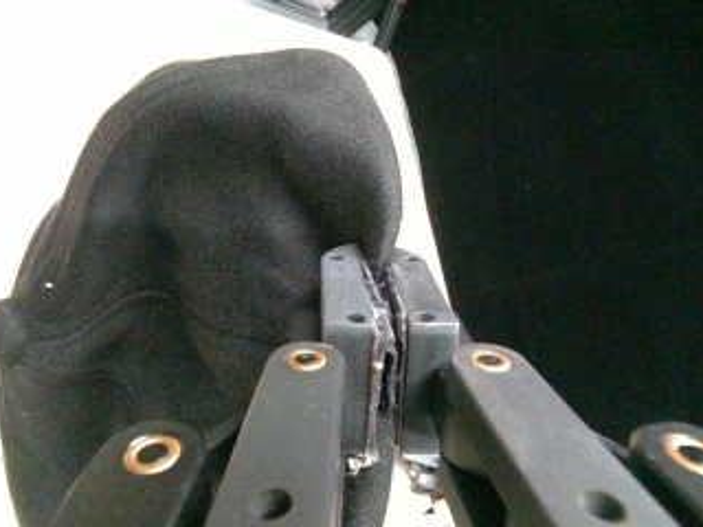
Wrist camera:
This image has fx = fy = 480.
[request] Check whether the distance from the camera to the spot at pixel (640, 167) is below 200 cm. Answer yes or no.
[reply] yes
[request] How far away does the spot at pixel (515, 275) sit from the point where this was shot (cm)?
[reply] ~136.6 cm
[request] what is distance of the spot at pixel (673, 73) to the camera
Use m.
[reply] ~1.082 m
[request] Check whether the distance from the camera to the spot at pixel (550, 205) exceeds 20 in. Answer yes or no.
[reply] yes
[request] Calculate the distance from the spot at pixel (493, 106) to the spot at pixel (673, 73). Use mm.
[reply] ~458 mm
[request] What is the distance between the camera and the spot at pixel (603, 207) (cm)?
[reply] ~119.0 cm
